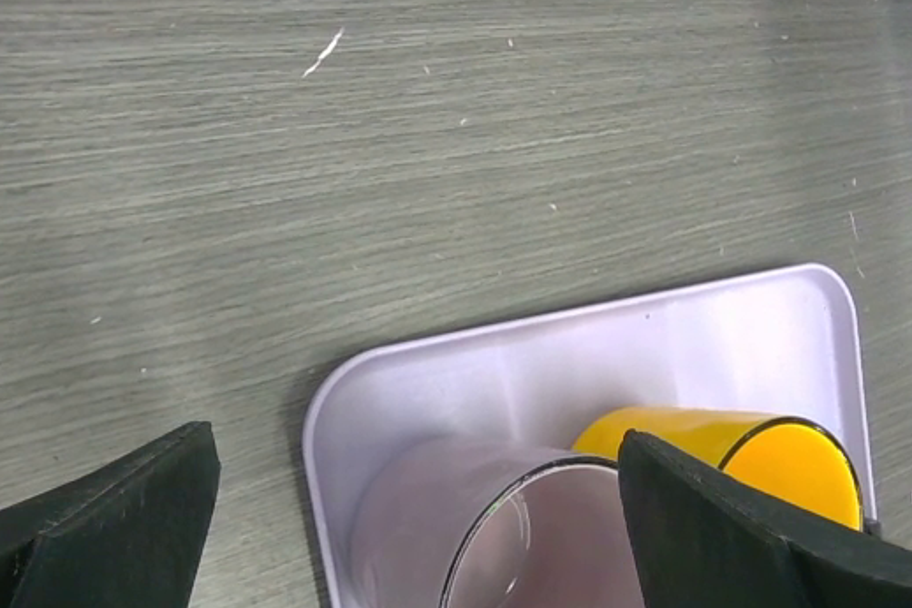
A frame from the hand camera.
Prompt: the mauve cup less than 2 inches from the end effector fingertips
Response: No.

